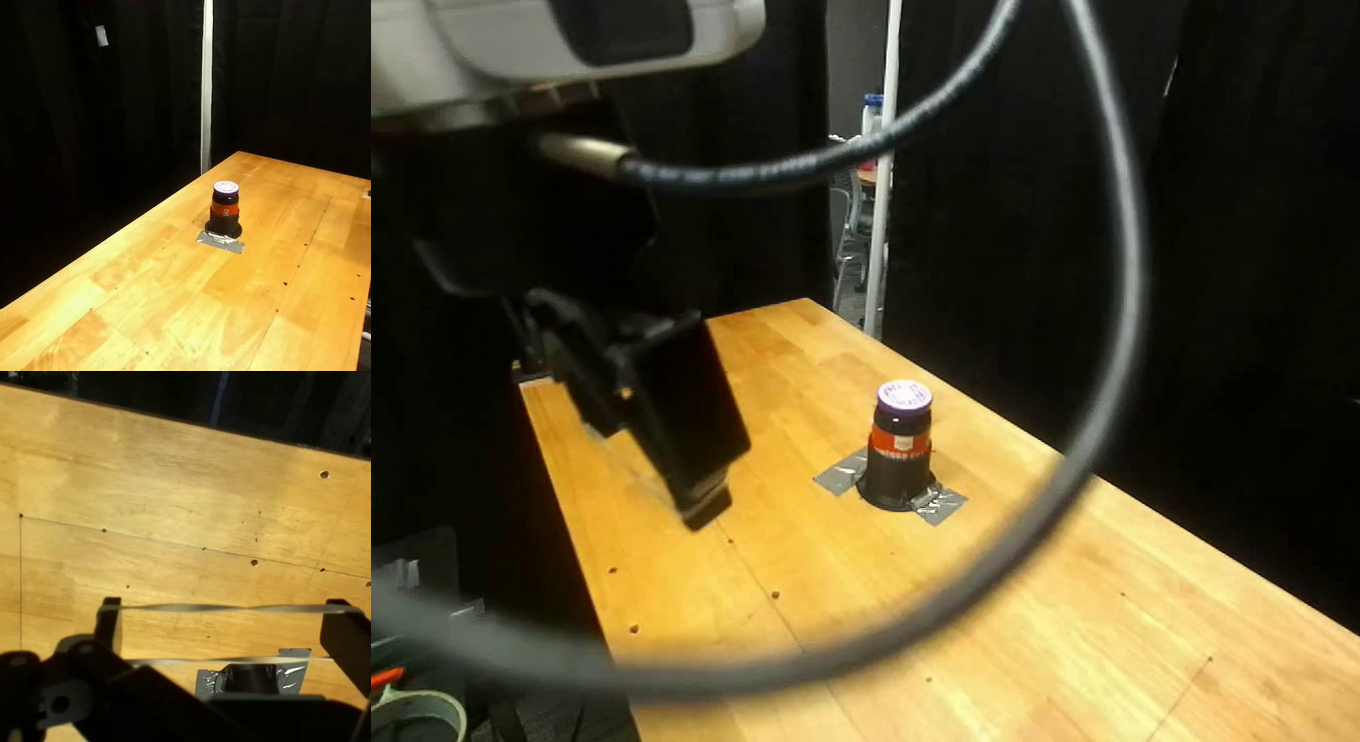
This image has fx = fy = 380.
With point (x=56, y=679) as zero, what's the depth of point (x=202, y=496)? Answer in centimeters. Leave out the unit.
35.3
Say whether point (x=76, y=485) is located less than 20 cm from the camera that shot this. Answer yes or no.
No.
camera to point (x=195, y=437) distance pls
Answer in centimeters. Leave out the unit.
42.5
